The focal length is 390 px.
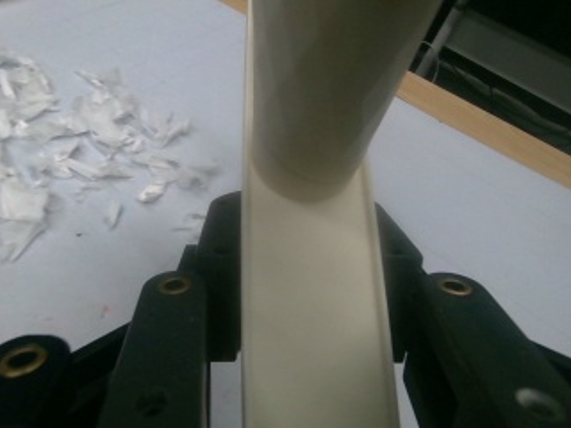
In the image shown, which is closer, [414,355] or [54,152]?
[414,355]

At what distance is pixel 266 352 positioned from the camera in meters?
0.070

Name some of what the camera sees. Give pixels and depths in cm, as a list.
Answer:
- cream stem (320, 295): 7.7 cm

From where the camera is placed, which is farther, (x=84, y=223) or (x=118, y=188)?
(x=118, y=188)

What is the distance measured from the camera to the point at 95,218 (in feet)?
0.721

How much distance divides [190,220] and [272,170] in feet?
0.512

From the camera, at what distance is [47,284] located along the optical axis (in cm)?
19.0

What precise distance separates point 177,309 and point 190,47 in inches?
13.25

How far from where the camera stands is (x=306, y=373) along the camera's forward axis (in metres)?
0.068

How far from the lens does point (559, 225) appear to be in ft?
1.038

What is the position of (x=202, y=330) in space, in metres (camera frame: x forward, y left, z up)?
(0.061, 0.013, -0.019)

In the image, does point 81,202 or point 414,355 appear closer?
point 414,355

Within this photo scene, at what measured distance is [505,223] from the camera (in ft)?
0.994

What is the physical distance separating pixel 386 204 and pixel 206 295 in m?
0.233

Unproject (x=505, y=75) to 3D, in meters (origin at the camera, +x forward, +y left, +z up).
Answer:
(1.417, -0.775, 0.490)

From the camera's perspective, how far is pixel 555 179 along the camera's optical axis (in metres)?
0.379

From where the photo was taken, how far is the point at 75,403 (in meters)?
0.059

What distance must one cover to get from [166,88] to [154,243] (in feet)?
0.485
